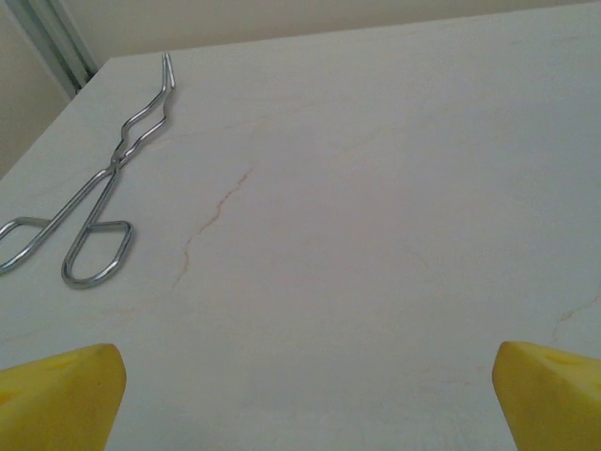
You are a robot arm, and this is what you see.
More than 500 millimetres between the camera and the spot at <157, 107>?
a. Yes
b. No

b

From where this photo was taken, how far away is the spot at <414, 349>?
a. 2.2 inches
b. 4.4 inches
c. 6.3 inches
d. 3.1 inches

c

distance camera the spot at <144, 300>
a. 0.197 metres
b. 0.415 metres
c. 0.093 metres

a

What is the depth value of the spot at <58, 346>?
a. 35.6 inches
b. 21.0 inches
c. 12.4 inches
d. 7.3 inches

d

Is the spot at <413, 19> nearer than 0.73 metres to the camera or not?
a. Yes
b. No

a

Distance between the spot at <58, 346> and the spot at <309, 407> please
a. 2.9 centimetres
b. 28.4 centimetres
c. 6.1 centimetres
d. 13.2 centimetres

d

